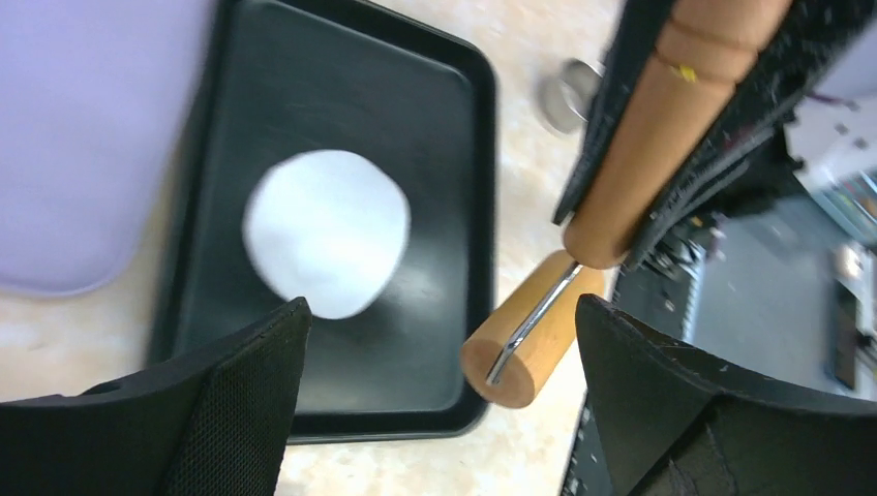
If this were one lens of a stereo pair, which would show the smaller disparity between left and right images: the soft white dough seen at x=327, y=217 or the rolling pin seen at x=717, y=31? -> the soft white dough
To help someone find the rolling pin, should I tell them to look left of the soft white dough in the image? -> no
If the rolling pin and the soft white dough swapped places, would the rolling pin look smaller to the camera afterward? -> yes
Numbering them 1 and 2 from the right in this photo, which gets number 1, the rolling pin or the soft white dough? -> the rolling pin
